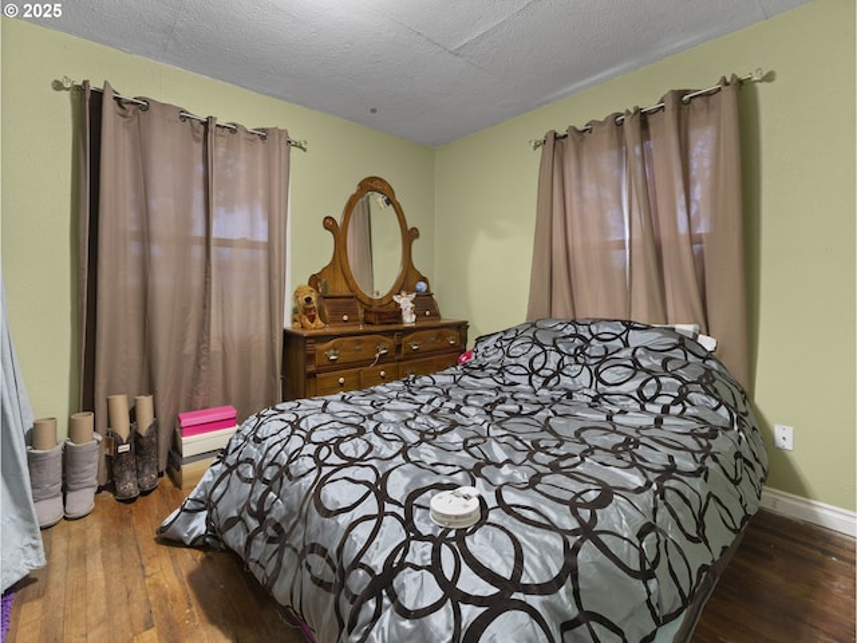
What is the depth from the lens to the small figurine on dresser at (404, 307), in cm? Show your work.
Edges: (404, 291), (404, 324)
Actual size across the line of sight ≈ 26.2 cm
Apparent size = 324 - 291 = 33 px
Focal length ≈ 420 px
Depth = focal length · actual size / apparent size = 420 · 26.2 / 33 = 333.5 cm
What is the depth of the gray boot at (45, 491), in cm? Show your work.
Edges: (44, 450), (45, 529)
Actual size across the line of sight ≈ 35.7 cm
Apparent size = √((45 - 44)² + (529 - 450)²) = 79 px
Depth = focal length · actual size / apparent size = 420 · 35.7 / 79 = 189.8 cm
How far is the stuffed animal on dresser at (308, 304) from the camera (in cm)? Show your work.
Edges: (308, 284), (308, 329)
Actual size across the line of sight ≈ 31.2 cm
Apparent size = 329 - 284 = 45 px
Depth = focal length · actual size / apparent size = 420 · 31.2 / 45 = 291.2 cm
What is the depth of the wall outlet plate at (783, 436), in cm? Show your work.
Edges: (783, 424), (783, 450)
Actual size across the line of sight ≈ 12.3 cm
Apparent size = 450 - 424 = 26 px
Depth = focal length · actual size / apparent size = 420 · 12.3 / 26 = 198.7 cm
